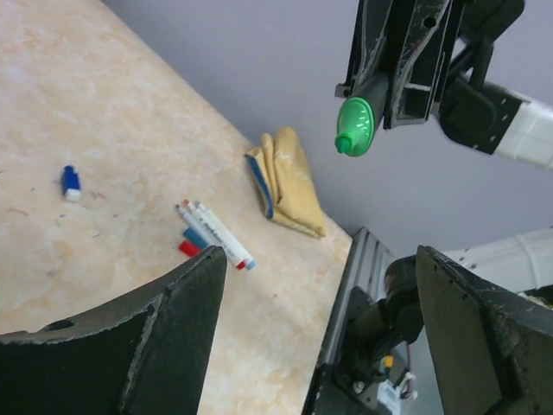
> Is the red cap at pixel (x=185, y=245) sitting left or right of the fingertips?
left
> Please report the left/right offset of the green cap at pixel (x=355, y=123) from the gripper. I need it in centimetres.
right: 1.6
